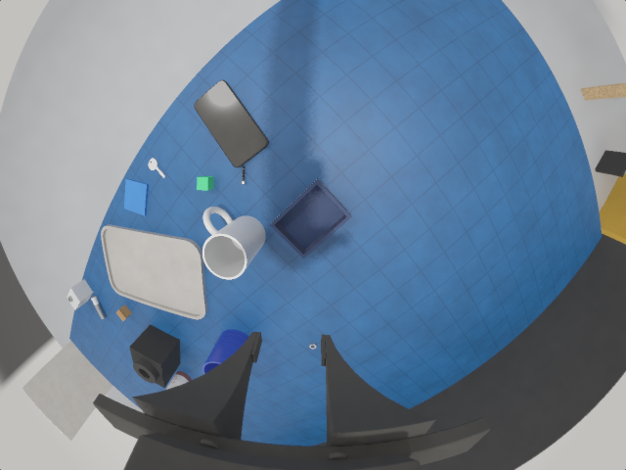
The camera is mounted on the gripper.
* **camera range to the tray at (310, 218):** 0.383 metres
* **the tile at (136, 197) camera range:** 0.386 metres
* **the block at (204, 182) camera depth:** 0.356 metres
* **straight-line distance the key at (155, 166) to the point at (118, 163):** 1.455 metres
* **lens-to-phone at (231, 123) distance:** 0.339 metres
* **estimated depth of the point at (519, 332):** 0.441 metres
